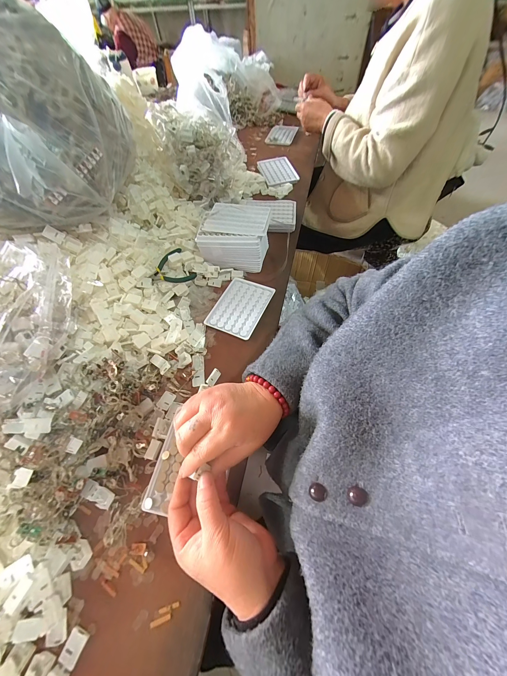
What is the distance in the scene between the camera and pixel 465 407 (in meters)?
0.174

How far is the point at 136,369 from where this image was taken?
16.39 inches

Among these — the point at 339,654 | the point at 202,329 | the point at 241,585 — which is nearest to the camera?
the point at 339,654

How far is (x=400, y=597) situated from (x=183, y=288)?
486mm

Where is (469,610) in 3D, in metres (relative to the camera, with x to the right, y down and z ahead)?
(0.122, 0.154, 0.139)

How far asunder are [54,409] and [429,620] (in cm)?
43.4

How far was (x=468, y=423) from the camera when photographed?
0.165 meters

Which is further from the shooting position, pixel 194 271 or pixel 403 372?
pixel 194 271

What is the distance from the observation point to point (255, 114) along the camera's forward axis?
994mm

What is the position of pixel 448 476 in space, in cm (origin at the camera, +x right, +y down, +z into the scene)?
(12.5, 8.9, 15.8)

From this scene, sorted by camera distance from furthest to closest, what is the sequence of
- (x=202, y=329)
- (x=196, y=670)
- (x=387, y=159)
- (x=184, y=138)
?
(x=387, y=159), (x=184, y=138), (x=202, y=329), (x=196, y=670)

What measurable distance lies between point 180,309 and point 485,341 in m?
0.434

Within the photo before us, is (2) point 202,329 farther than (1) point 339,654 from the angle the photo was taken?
Yes

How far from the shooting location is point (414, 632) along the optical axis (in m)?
0.148

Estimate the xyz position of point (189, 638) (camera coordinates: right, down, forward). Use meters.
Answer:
(-0.067, 0.314, 0.257)

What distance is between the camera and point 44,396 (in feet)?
1.163

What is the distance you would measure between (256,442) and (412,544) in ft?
0.458

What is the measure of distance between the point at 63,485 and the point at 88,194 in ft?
1.377

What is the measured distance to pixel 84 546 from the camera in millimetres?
298

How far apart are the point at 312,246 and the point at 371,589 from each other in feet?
3.527

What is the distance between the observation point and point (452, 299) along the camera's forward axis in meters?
0.191

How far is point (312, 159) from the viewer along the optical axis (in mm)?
831
